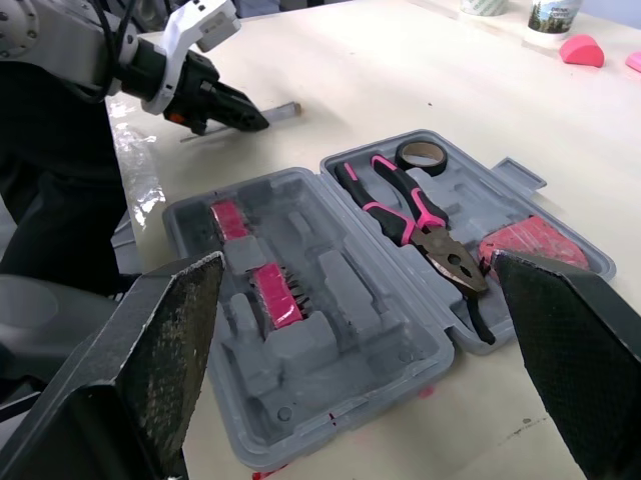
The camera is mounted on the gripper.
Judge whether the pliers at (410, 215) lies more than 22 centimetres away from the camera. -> Yep.
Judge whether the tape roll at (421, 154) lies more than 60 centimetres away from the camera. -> Nope.
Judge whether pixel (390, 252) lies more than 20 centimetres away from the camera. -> Yep.
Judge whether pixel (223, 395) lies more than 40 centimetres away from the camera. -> Nope.
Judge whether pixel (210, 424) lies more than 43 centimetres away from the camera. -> Nope.
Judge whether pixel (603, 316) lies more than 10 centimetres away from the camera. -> Nope.
